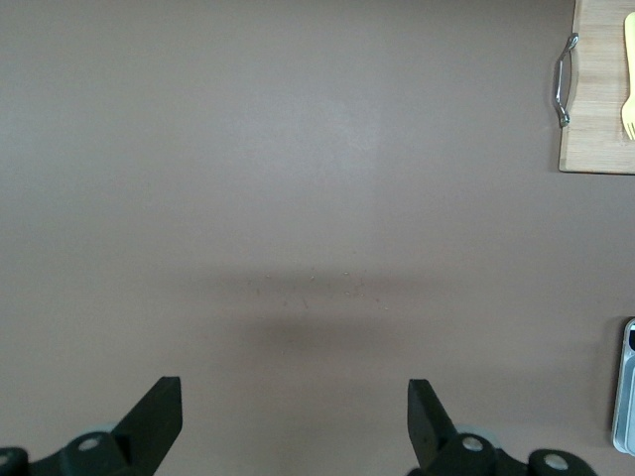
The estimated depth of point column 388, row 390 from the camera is 56.8 centimeters.
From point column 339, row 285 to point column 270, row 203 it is 15.1 centimeters.
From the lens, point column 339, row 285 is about 54.9 centimeters away.
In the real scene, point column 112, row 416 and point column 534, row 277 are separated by 65.7 centimeters, point to point.
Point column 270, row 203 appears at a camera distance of 53.5 centimeters.
